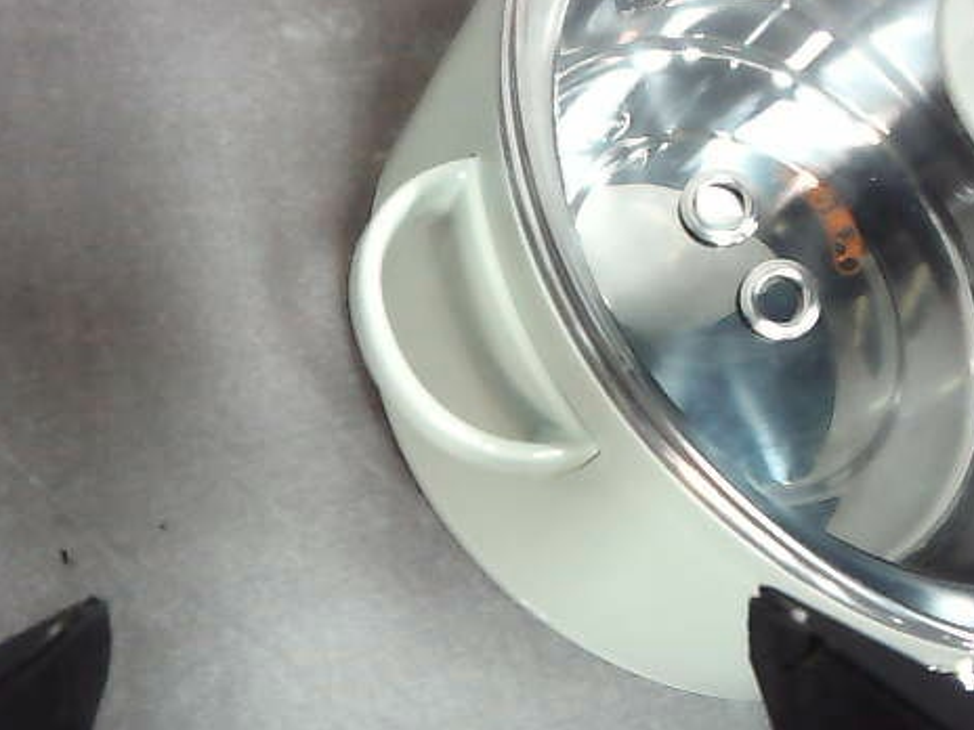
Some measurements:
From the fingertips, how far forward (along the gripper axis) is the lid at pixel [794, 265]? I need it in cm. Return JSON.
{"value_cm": 24.4}
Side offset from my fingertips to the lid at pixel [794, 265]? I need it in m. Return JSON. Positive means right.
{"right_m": 0.136}
